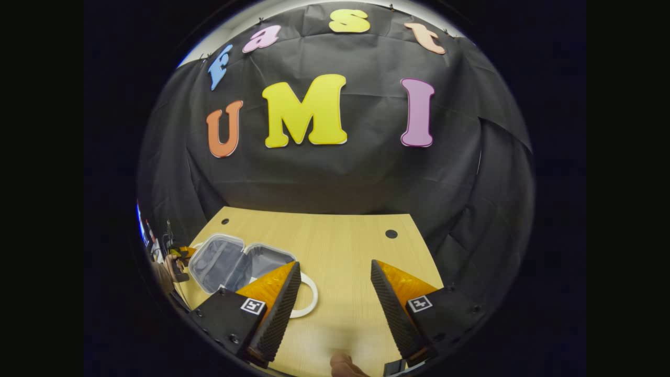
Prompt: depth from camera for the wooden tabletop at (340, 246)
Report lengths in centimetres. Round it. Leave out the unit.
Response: 63

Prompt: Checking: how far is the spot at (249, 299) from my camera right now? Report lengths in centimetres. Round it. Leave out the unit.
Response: 8

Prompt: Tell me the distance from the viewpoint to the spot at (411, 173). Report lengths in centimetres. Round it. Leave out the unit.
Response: 69

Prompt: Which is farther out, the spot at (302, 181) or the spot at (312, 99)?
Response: spot at (302, 181)

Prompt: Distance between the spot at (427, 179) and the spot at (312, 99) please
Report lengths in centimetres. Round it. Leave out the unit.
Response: 64

